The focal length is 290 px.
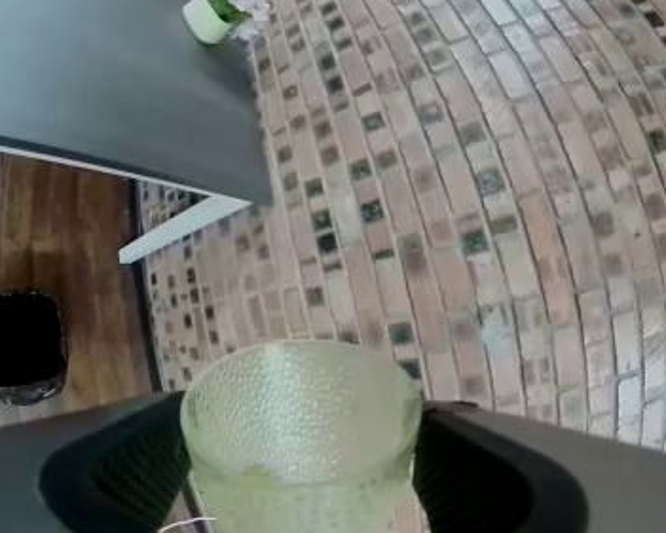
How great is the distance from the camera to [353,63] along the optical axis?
1.991ft

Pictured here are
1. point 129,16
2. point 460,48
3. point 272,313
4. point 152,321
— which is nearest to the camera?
point 129,16

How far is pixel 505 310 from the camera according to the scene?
496 millimetres

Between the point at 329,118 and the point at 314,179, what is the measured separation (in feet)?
0.507

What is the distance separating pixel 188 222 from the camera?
802 mm

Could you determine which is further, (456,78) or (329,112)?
(329,112)

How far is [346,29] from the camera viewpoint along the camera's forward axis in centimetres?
61.0

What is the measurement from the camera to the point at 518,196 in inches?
18.93

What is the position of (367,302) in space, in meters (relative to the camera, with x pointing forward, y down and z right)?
(0.610, 0.077, 0.074)

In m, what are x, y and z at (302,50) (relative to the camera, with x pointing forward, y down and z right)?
(0.667, -0.596, -0.071)

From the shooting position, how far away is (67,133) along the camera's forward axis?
0.271 metres

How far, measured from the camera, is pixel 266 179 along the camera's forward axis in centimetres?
70.1

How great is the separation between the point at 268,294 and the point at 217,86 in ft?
1.788

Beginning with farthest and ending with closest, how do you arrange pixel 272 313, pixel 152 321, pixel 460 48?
pixel 152 321, pixel 272 313, pixel 460 48

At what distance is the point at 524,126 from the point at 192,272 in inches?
37.49

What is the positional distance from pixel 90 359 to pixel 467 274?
117.8cm

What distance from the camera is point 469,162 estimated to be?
0.516 m

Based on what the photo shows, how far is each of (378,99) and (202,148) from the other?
40.1 cm

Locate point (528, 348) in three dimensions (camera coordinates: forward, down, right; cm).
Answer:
(47.8, 15.2, 36.5)

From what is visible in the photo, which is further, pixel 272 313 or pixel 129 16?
pixel 272 313

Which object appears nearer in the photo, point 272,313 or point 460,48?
point 460,48

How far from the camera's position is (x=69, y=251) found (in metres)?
0.786

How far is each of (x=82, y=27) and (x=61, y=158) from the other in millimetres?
259
